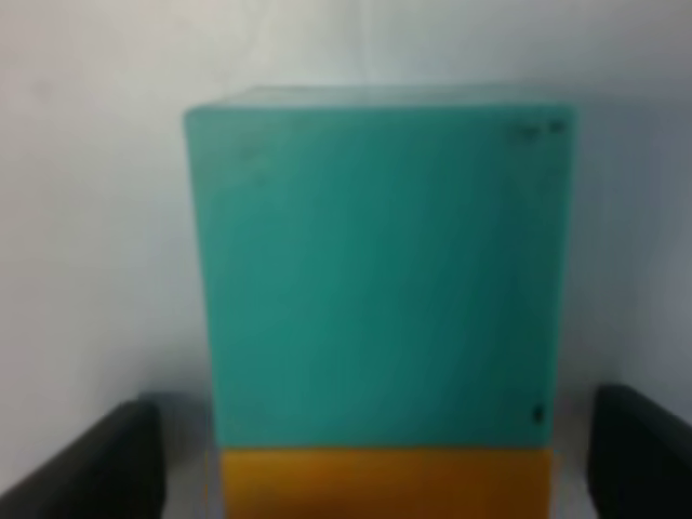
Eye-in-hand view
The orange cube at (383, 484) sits 0.029 m from the gripper's fingertips.
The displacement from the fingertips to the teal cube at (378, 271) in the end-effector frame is 0.001 m right, 0.041 m up and 0.024 m back.
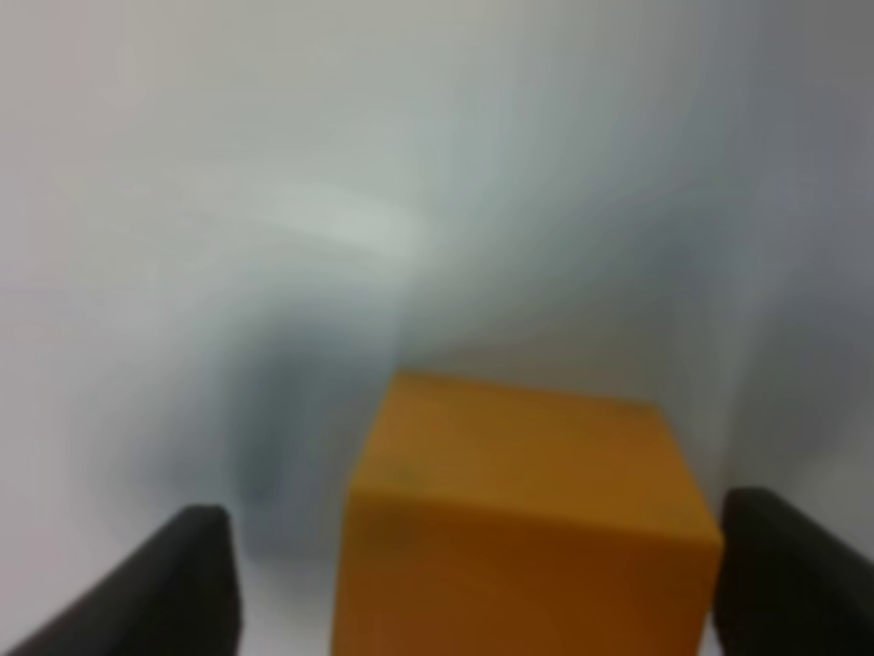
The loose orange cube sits 0.030 m from the gripper's fingertips.
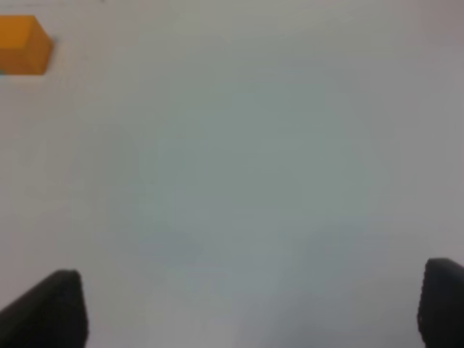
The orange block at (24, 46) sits 0.358 m from the gripper's fingertips.
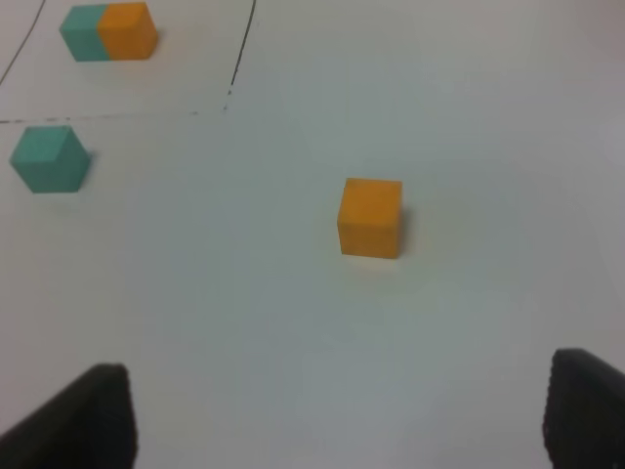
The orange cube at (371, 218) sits 0.279 m from the gripper's fingertips.
